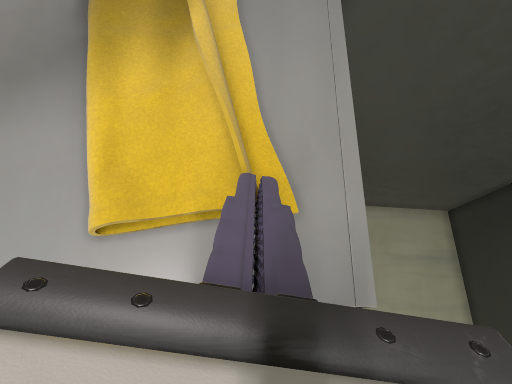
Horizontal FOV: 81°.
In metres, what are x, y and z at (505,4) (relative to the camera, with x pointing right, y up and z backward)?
(0.350, 0.263, -0.417)

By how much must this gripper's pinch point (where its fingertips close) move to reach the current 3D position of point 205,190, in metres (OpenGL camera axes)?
(-0.041, 0.000, -0.034)

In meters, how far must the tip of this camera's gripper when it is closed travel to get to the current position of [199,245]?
0.07

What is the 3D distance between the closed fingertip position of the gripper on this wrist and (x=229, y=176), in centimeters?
4.1

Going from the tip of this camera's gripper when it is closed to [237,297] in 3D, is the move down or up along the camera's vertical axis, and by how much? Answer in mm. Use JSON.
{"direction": "down", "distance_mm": 27}

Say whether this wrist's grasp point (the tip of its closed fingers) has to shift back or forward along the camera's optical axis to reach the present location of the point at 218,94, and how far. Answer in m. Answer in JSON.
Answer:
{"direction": "forward", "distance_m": 0.031}

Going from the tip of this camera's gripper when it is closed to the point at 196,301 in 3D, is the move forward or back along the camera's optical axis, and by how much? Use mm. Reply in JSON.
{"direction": "back", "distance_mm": 137}

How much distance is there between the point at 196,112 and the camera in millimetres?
271

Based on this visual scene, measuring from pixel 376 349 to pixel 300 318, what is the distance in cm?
1.8

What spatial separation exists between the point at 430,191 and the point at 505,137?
1.160ft

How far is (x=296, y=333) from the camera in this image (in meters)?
0.07

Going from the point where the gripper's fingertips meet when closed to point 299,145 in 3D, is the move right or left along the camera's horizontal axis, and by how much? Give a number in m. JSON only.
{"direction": "right", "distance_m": 0.042}

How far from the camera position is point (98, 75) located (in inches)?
10.69

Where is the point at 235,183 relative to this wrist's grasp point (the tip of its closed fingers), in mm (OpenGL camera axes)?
(-16, 6, -30)

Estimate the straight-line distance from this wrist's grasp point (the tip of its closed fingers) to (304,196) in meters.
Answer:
0.07

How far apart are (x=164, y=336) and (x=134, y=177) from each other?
0.671 ft

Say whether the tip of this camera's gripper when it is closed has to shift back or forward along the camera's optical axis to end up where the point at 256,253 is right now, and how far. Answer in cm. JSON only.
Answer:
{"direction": "back", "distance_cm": 7.0}

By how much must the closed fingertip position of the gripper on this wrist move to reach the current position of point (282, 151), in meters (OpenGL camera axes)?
(0.025, 0.037, -0.072)

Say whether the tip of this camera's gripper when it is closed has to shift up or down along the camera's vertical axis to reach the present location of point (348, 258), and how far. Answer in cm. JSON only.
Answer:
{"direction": "down", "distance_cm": 5.7}

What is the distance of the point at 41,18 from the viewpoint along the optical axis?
0.31 metres
